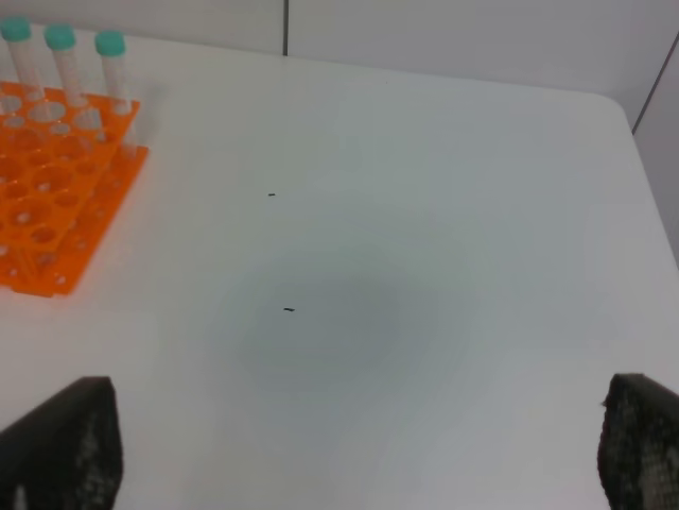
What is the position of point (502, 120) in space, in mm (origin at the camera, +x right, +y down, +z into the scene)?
(164, -138, 662)

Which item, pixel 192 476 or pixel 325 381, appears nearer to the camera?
pixel 192 476

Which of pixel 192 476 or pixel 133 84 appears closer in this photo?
pixel 192 476

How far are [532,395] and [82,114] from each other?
0.393m

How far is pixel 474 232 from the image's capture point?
0.549 m

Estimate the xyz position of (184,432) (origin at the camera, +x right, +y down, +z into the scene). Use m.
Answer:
(-0.098, 0.110, 0.403)

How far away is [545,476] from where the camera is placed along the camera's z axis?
1.334 feet

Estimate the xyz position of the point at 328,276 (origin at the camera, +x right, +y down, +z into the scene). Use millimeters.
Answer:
(-10, 16, 499)

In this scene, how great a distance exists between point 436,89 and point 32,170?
0.407m

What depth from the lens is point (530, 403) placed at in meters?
0.441

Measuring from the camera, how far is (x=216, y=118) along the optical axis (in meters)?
0.618

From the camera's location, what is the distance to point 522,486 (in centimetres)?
40.1

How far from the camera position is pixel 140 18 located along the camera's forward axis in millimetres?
687

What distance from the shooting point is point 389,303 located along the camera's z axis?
48.8cm

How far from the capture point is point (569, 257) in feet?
1.769

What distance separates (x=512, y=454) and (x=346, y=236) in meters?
0.212

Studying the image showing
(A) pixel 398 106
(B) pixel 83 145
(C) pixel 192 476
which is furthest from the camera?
(A) pixel 398 106

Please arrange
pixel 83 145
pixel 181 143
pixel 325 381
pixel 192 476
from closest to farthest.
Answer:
pixel 192 476 < pixel 325 381 < pixel 83 145 < pixel 181 143

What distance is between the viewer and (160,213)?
1.732 feet

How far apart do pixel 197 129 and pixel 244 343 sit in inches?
9.65

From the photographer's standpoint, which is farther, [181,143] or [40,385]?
[181,143]

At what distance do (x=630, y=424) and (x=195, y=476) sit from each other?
32.4 cm
